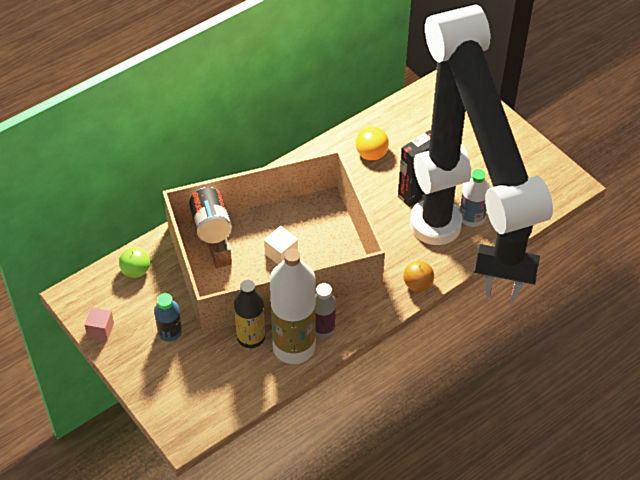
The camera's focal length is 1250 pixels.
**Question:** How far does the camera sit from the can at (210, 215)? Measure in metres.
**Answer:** Approx. 2.61 meters

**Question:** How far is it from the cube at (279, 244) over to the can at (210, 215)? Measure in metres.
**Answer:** Approx. 0.17 meters

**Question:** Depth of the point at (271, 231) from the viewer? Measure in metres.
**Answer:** Approx. 2.77 meters

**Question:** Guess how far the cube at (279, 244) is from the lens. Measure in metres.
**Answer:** Approx. 2.68 meters

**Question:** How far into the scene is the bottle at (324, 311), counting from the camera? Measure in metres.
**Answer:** Approx. 2.52 meters

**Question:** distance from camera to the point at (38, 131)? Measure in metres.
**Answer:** Approx. 2.61 meters

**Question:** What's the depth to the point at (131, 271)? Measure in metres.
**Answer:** Approx. 2.65 meters

